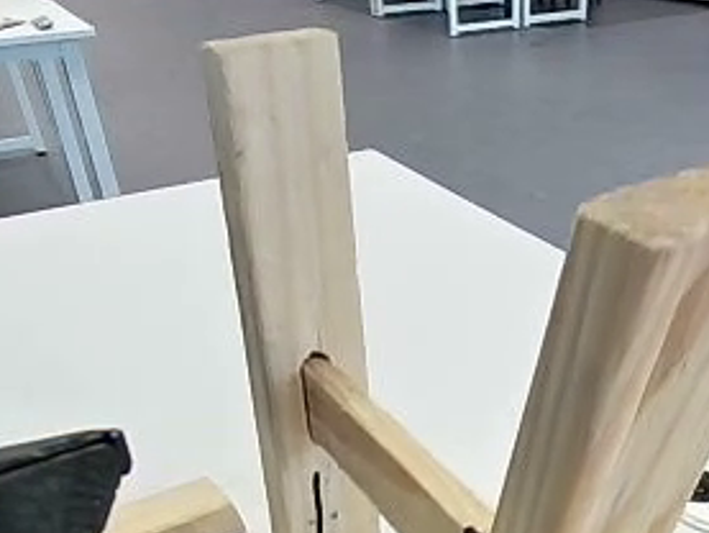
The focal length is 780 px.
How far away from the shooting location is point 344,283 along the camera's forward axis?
260mm

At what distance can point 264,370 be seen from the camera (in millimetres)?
255

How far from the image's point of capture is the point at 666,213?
0.106m

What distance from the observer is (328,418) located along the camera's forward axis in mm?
249

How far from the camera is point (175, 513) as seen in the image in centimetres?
37.7

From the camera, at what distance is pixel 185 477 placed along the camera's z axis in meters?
0.439

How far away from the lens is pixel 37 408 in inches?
20.70

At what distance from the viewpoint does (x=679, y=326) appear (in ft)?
0.357

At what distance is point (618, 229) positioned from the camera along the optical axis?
0.105 m
